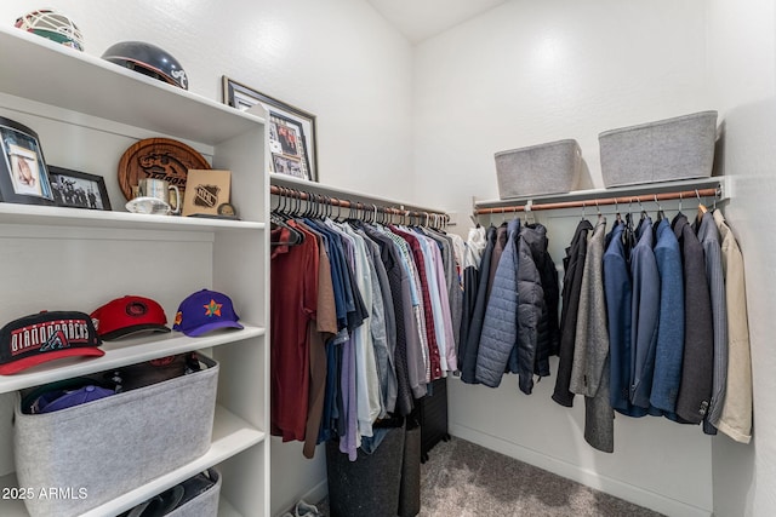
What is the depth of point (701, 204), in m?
1.469
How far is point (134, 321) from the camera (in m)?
0.988
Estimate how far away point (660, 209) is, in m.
1.538
